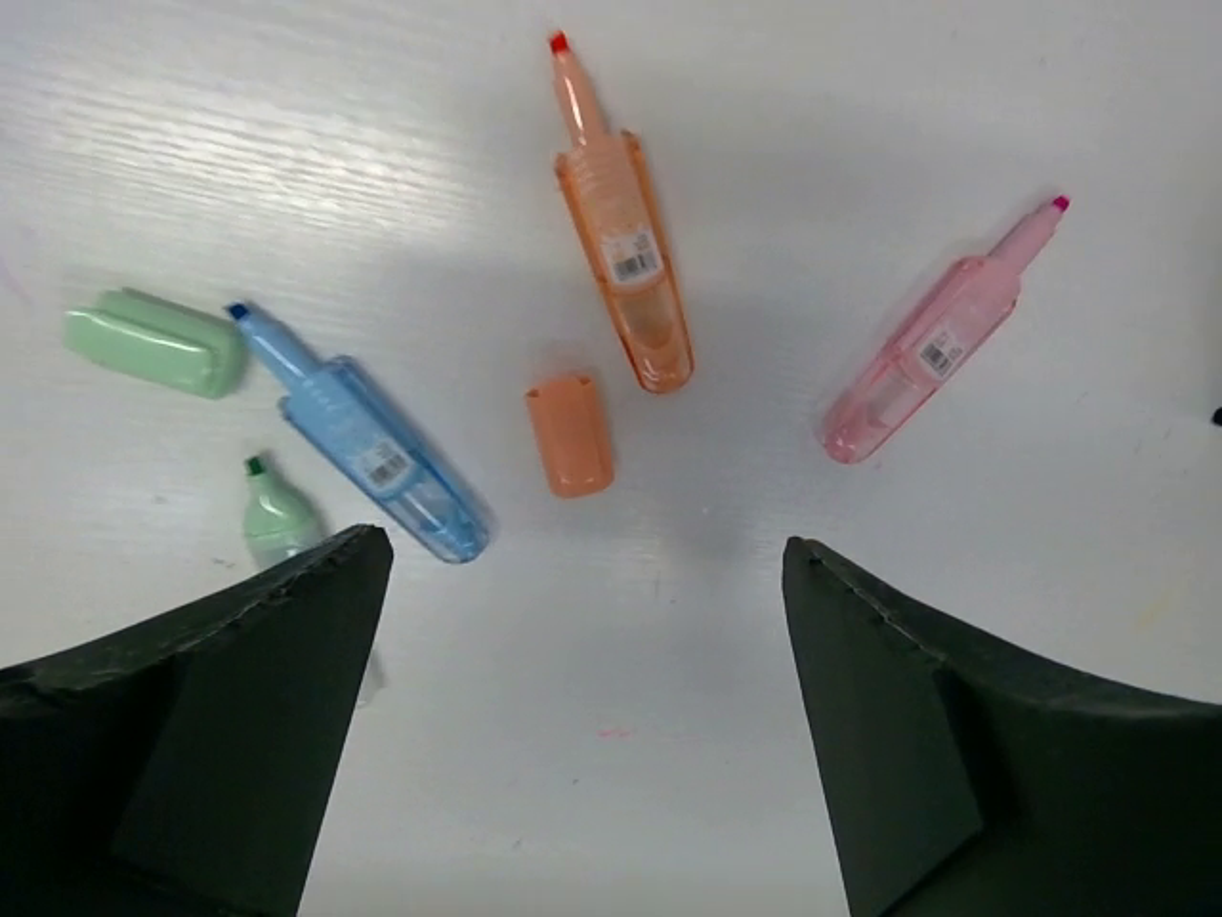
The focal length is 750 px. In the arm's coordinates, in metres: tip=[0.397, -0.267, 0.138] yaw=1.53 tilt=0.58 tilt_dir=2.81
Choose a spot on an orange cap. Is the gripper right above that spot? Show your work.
Orange cap: at (566, 409)
Where the gripper would land: (536, 412)
Error right in the image: about 0.009 m
Error up in the image: about 0.001 m
Image right, in the arm's axes = (cos(yaw), sin(yaw)) = (cos(1.53), sin(1.53)) = (0.041, 0.999)
Image up, in the arm's axes = (-sin(yaw), cos(yaw)) = (-0.999, 0.041)
Move = error right * image right + error up * image up = 0.009 * (0.041, 0.999) + 0.001 * (-0.999, 0.041) = (-0.001, 0.009) m
Target = tip + move = (0.397, -0.267) + (-0.001, 0.009) = (0.396, -0.258) m
Length of the move = sqrt((-0.001)^2 + 0.009^2) = 0.009 m
Lined up (within 0.02 m)? 0.009 < 0.02, so yes
